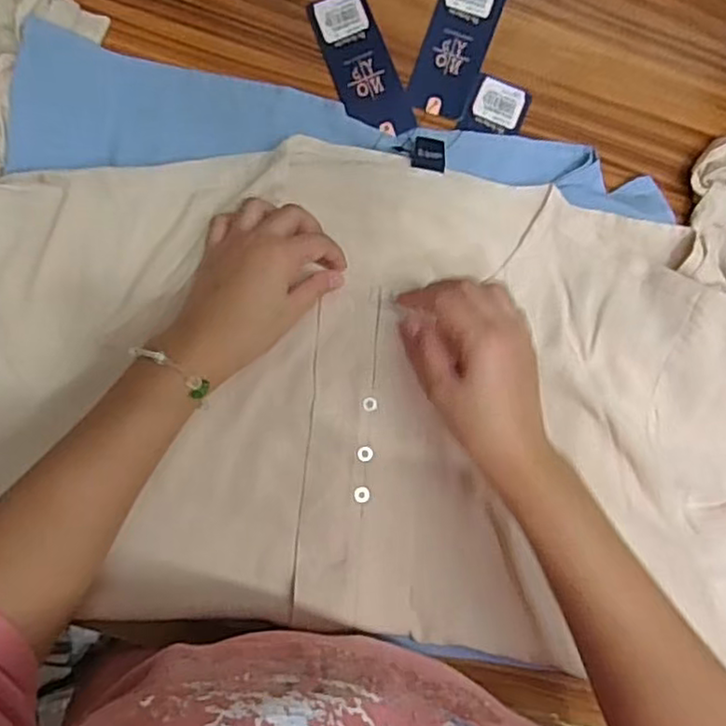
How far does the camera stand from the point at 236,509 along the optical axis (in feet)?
1.523

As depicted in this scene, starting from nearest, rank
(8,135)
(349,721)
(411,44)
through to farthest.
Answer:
(349,721) → (8,135) → (411,44)

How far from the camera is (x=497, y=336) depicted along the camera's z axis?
389 mm

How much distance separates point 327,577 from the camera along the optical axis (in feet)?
1.489

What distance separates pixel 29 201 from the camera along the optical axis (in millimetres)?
423

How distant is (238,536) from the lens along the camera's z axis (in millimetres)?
461

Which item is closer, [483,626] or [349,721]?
[349,721]

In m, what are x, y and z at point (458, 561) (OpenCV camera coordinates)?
(0.069, 0.143, 0.476)

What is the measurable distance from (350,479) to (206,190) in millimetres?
230

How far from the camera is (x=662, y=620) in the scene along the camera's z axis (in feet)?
1.160

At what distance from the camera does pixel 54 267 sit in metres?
0.448

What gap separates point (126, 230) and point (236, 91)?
13.4 cm

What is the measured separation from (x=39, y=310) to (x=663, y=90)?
49.8cm

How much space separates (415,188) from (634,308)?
17.9cm

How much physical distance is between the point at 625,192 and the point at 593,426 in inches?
7.13

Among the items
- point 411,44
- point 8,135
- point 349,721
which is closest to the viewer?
point 349,721

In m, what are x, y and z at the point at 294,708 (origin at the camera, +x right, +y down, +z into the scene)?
(-0.025, 0.126, 0.237)

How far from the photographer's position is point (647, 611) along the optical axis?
355 mm

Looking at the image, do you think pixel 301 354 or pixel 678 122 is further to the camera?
pixel 678 122

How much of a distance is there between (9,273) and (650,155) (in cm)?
47.8

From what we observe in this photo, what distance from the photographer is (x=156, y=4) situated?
1.613 ft

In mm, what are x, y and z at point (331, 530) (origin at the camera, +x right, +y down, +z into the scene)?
(-22, 118, 461)

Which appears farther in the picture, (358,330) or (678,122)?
(678,122)
